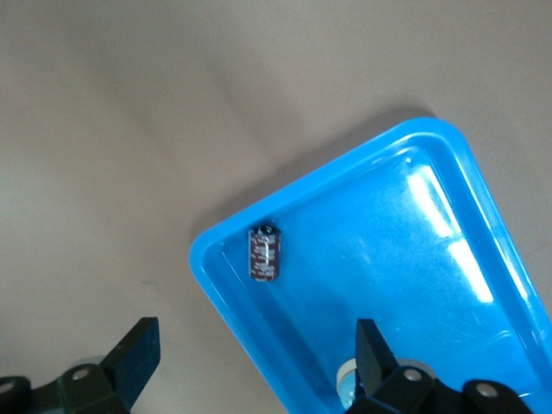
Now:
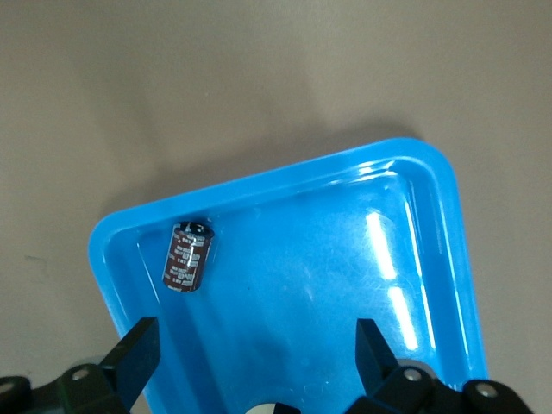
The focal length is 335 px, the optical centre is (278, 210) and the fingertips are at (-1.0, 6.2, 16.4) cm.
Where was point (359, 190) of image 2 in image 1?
[388, 167]
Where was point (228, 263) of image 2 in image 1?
[296, 251]
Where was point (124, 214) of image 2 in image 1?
[210, 232]
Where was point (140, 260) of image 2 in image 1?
[227, 265]
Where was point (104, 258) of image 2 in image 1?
[203, 269]
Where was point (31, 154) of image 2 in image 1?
[127, 206]
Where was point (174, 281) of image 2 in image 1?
[259, 274]
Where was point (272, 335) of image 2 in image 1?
[345, 300]
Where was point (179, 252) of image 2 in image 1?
[258, 251]
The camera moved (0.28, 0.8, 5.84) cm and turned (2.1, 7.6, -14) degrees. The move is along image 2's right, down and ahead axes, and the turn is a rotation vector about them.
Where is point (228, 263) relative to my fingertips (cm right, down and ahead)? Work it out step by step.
Same point in image 1: (296, 251)
Lens distortion: small
Corrected for the turn = (296, 251) rotated by (-2.1, -7.6, 14) degrees = (240, 261)
Shift in x = 240 - 228 = 12 px
Pixels from centre = 240 - 278 = -38 px
Depth = (focal length * move right - pixels from centre * move ahead) / shift = (335 * 0.28 - (-38) * 5.84) / 12 = (93.8 - (-221.92)) / 12 = 315.72 / 12 = 26.3 cm
Right of the camera = (x - centre x) * depth / focal length = (228 - 278) * 26.3 / 335 = -3.9 cm
Down from the camera = (y - centre y) * depth / focal length = (263 - 210) * 26.3 / 335 = 4.2 cm
From the fingertips = (right, down, depth) - fingertips = (-3.9, 4.2, 26.3) - (-1.0, 6.2, 16.4) = (-2.9, -2.0, 9.9) cm
Would closing now pinch that exact spot? no
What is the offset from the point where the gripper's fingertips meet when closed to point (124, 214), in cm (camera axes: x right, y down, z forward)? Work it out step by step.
Same point in image 1: (210, 232)
Lens distortion: small
Corrected for the turn = (210, 232) rotated by (-2.1, -7.6, 14) degrees = (157, 222)
Shift in x = 157 - 124 = 33 px
Pixels from centre = 157 - 278 = -121 px
Depth = (focal length * move right - pixels from centre * move ahead) / shift = (335 * 0.28 - (-121) * 5.84) / 33 = (93.8 - (-706.64)) / 33 = 800.44 / 33 = 24.3 cm
Right of the camera = (x - centre x) * depth / focal length = (124 - 278) * 24.3 / 335 = -11.2 cm
Down from the camera = (y - centre y) * depth / focal length = (214 - 210) * 24.3 / 335 = 0.3 cm
From the fingertips = (right, down, depth) - fingertips = (-11.2, 0.3, 24.3) - (-1.0, 6.2, 16.4) = (-10.2, -5.9, 7.9) cm
Would closing now pinch that exact spot? no
